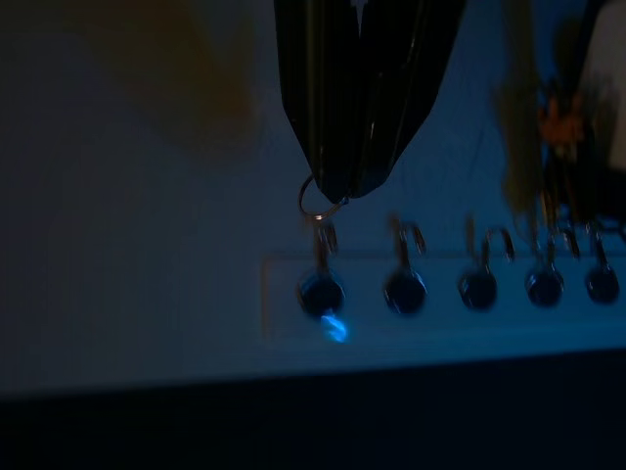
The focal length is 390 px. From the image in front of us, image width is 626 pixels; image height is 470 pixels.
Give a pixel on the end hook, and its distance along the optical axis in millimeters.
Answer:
(321, 238), 183 millimeters

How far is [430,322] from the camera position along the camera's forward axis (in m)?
0.20

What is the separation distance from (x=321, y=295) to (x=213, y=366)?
5.9 cm

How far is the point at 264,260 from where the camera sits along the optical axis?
17.9cm

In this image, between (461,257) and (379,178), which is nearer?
(379,178)

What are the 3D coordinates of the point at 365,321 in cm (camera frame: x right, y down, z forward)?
(2.5, 3.9, 18.8)

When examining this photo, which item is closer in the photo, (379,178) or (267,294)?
(379,178)

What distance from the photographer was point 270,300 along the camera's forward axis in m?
0.18

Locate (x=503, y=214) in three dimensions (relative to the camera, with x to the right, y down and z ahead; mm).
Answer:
(102, -14, 208)

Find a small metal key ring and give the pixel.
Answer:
[318, 200]

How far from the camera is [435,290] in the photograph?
0.20 m

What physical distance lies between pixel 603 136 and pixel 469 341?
4.56 inches

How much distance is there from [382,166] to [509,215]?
0.493ft

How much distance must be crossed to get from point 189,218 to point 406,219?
0.10m

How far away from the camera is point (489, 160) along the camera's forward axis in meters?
0.21

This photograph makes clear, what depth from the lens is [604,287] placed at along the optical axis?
21.7cm

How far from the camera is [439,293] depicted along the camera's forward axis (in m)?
0.20

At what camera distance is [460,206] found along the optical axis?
20.2 cm
